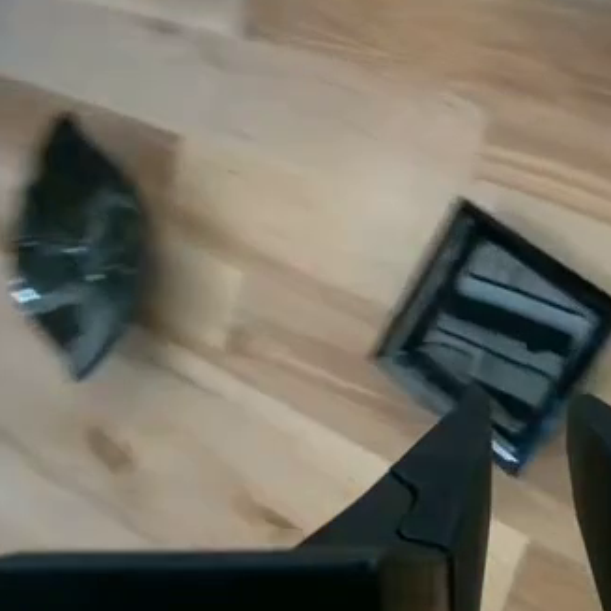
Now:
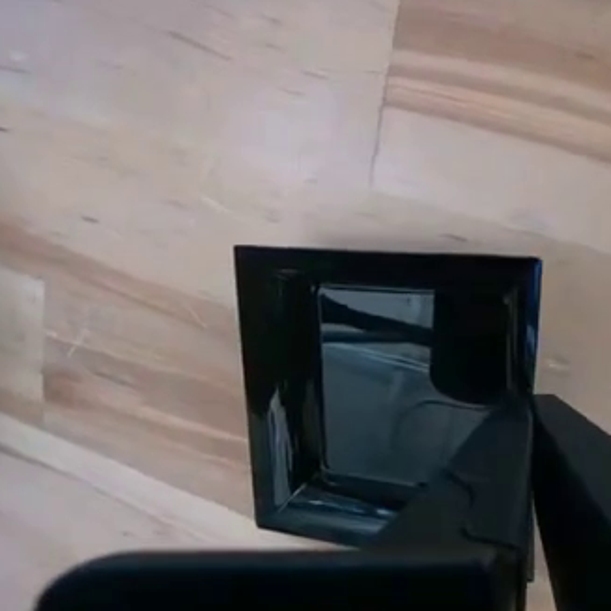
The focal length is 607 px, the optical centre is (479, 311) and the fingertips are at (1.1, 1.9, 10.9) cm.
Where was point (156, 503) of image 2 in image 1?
[287, 425]
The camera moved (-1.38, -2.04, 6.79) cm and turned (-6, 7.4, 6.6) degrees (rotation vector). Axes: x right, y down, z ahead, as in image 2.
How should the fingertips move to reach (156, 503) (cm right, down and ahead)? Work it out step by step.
In image 1: (287, 425)
Lens distortion: small
Corrected for the turn = (287, 425) rotated by (6, -7.4, -6.6) degrees = (212, 391)
Parallax in y = 391 − 503 = -112 px
Pixels from centre = 391 − 311 = 80 px
Depth = (focal length × move down − pixels from centre × move ahead) / parallax = (607 × (-2.04) − 80 × 6.79) / (-112) = (-1238.28 − 543.2) / (-112) = -1781.48 / (-112) = 15.9 cm
Right of the camera ≈ -8.6 cm
Down from the camera ≈ 5.1 cm
Offset = (right, down, depth) − fingertips = (-8.6, 5.1, 15.9) − (1.1, 1.9, 10.9) = (-9.7, 3.2, 5.0) cm
Between the fingers? no
